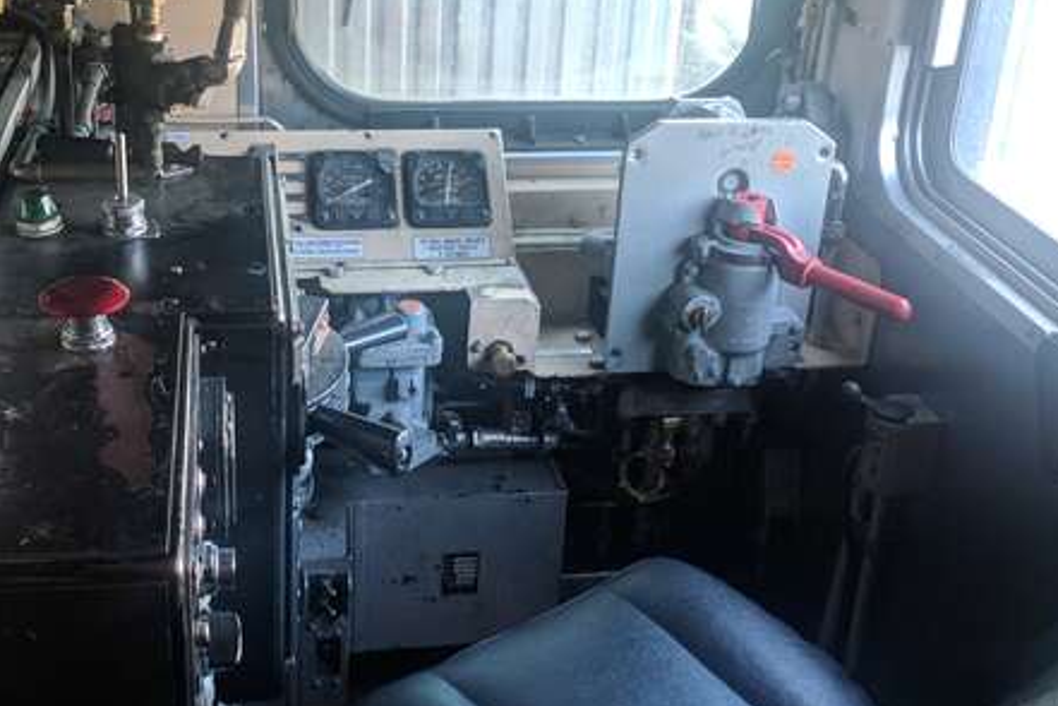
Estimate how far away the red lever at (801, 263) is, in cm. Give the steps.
Endpoints: (726, 194), (904, 320)
Physical size ~ 27.1 cm
Size in pixels = sqrt((904 - 726)**2 + (320 - 194)**2) = 218 px
Focal length ~ 1380 px
Distance from the camera = focal length * physical size / size in pixels = 1380 * 27.1 / 218 = 171.6 cm
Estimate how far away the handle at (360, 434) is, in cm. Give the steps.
Endpoints: (308, 419), (413, 455)
Physical size ~ 13.3 cm
Size in pixels = sqrt((413 - 308)**2 + (455 - 419)**2) = 111 px
Distance from the camera = focal length * physical size / size in pixels = 1380 * 13.3 / 111 = 165.4 cm
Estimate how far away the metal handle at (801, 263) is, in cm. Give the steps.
Endpoints: (726, 194), (904, 320)
Physical size ~ 27.1 cm
Size in pixels = sqrt((904 - 726)**2 + (320 - 194)**2) = 218 px
Distance from the camera = focal length * physical size / size in pixels = 1380 * 27.1 / 218 = 171.6 cm
